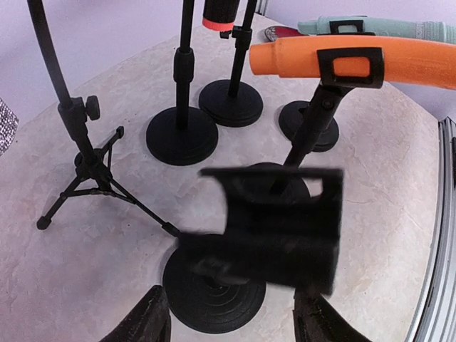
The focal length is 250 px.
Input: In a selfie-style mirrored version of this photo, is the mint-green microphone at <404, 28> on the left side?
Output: yes
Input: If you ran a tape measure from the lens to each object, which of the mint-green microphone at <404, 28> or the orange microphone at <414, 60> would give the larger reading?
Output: the mint-green microphone
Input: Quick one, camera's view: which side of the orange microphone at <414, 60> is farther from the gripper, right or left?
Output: right
